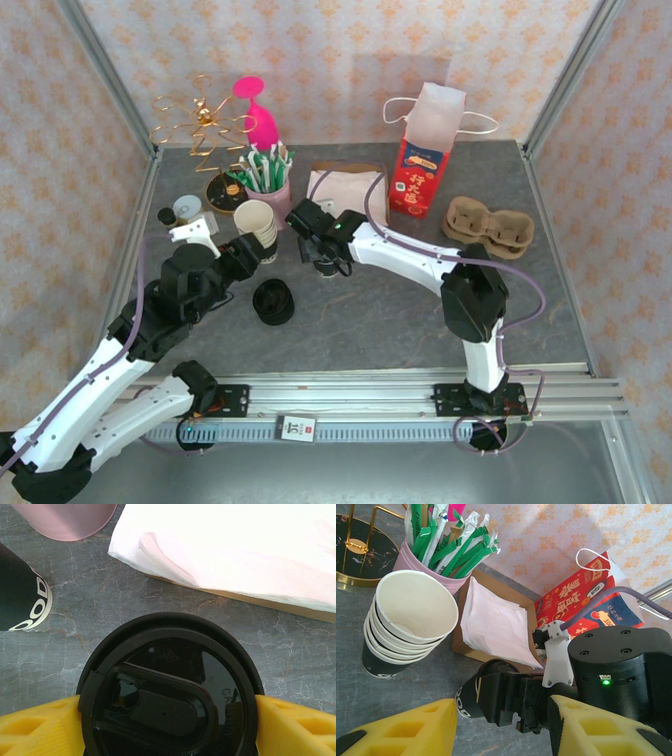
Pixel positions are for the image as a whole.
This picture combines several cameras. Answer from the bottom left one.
left-right and up-down from the tool axis to the napkins at x=236, y=551	0.05 m right, then 0.06 m up
fingertip advance needed to reach the napkins at x=236, y=551	0.10 m
Gripper-view vertical move to the lid at x=169, y=685	up
